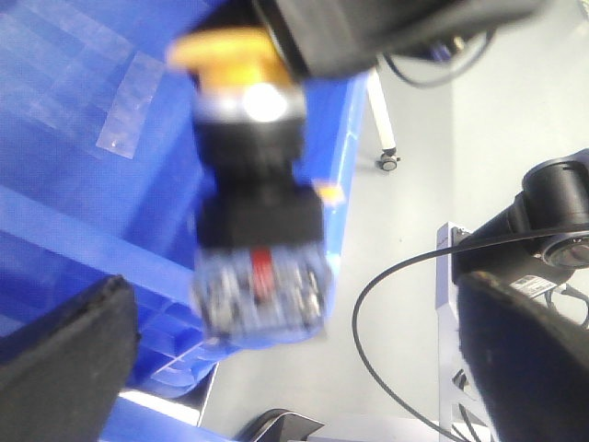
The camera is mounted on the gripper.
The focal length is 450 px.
If I drew a straight line from point <532, 186> to point <236, 71>, how long would it be? (Unit: millimetres) Just the number. 434
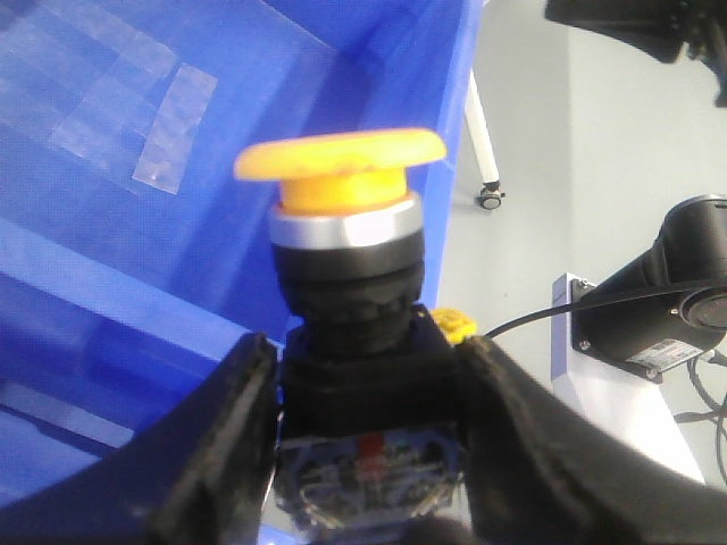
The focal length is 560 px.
If I drew a straight line from point <452, 65> to point <136, 336>, how long would it be? (Unit: millimetres) Just the number. 245
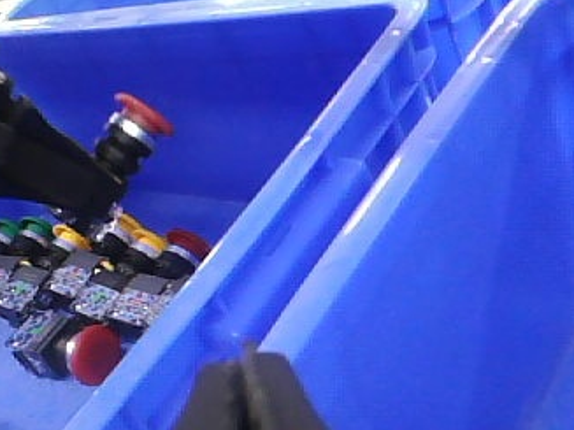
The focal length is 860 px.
If I drew a straight line from point <4, 427> to point <459, 297>, how long would it be? (Unit: millimetres) Just the number. 341
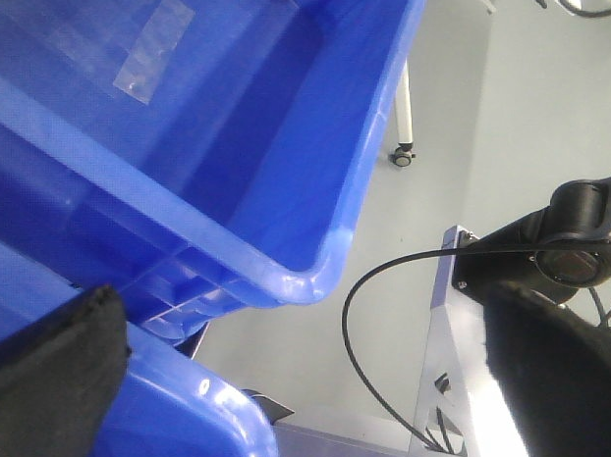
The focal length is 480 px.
If I drew a straight line from point <125, 110> to point <237, 224>, how long would it be? (Unit: millimetres) Just the number. 125
